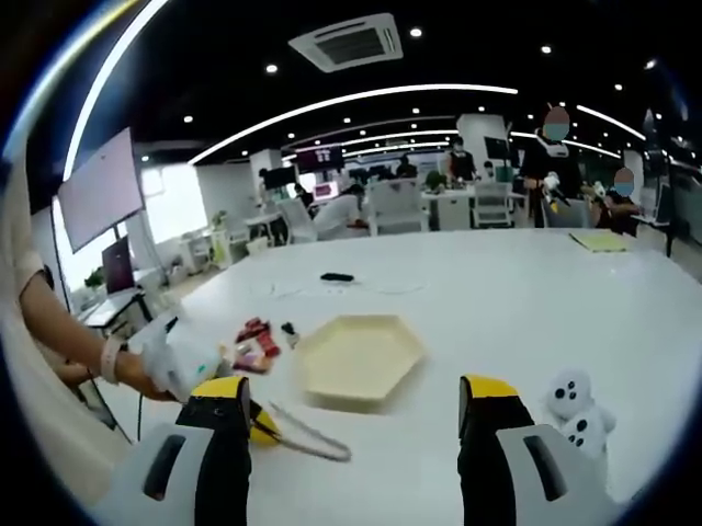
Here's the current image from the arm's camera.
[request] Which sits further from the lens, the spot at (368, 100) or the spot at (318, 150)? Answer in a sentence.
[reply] It's the spot at (368, 100).
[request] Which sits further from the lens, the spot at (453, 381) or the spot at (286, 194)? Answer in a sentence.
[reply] It's the spot at (286, 194).
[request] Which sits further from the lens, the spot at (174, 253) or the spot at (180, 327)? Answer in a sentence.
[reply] It's the spot at (174, 253).
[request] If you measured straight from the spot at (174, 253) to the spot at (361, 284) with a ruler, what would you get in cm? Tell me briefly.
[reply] Approximately 522 centimetres.
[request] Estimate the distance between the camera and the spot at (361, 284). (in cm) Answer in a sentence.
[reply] I'd estimate 67 centimetres.
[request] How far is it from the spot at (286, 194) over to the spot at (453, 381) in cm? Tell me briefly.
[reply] About 429 centimetres, straight-line.
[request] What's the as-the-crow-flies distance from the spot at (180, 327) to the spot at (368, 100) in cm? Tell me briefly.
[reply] Estimated: 515 centimetres.
